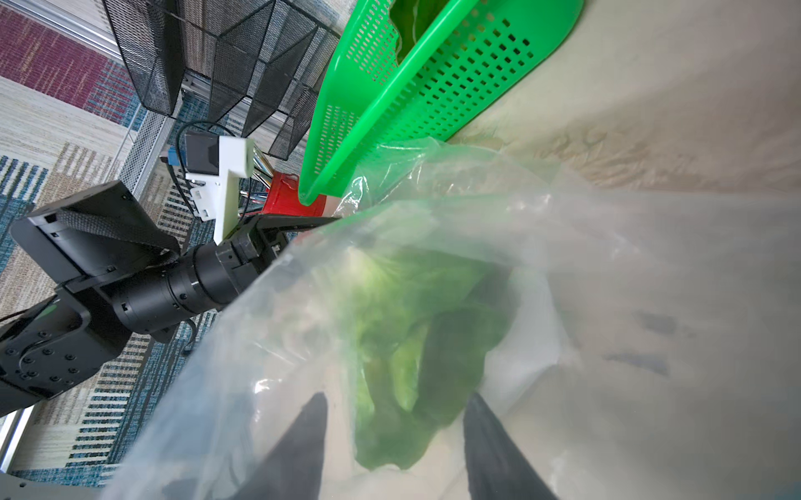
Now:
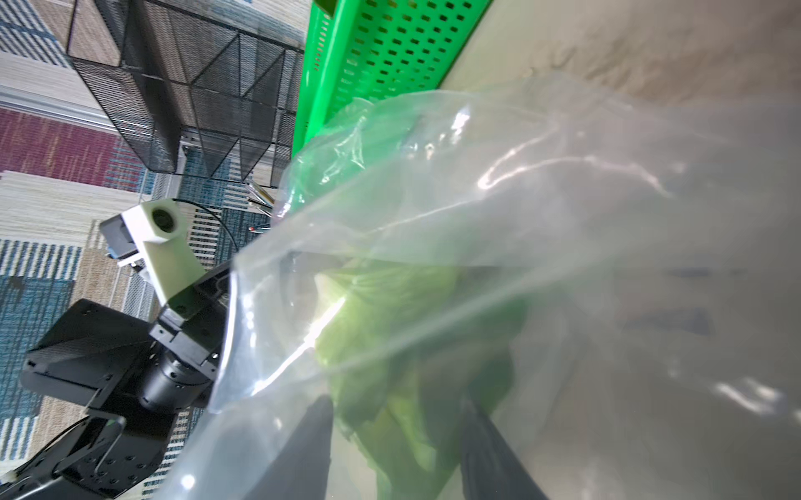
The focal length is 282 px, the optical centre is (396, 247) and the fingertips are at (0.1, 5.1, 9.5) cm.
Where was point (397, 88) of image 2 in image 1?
[438, 114]
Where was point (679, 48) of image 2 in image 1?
[684, 167]
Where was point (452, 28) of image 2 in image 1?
[502, 77]
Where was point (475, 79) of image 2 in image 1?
[512, 124]
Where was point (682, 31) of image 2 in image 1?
[689, 155]
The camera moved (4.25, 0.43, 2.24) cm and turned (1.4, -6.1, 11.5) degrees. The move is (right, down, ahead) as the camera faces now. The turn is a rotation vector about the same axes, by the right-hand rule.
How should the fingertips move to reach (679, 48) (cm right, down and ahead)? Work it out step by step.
Same point in image 1: (684, 167)
Lens distortion: small, but non-square pixels can throw off triangulation
Estimated depth ~ 9.8 cm
Right of the camera ~ 9.9 cm
Down from the camera ~ -6.5 cm
From the fingertips = (right, down, depth) - fingertips = (9.9, -6.5, 9.8) - (0.1, 5.1, 9.5) = (9.8, -11.6, 0.3) cm
If I closed now, would that point be between the fingertips? no
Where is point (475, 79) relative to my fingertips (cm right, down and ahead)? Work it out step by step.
Same point in image 1: (512, 124)
Lens distortion: small
Without the rotation = (512, 124) rotated by (-1.4, 6.1, -11.5) degrees = (519, 102)
Disparity in x = 519 - 475 = 44 px
Pixels from centre = 519 - 396 = 123 px
Depth = (focal length * move right - pixels from centre * move ahead) / disparity = (282 * 4.25 - 123 * 2.24) / 44 = (1198.5 - 275.52) / 44 = 922.98 / 44 = 21.0 cm
Right of the camera ~ 5.9 cm
Down from the camera ~ -11.7 cm
From the fingertips = (right, down, depth) - fingertips = (5.9, -11.7, 21.0) - (0.1, 5.1, 9.5) = (5.8, -16.8, 11.5) cm
If I closed now, would that point be between the fingertips? no
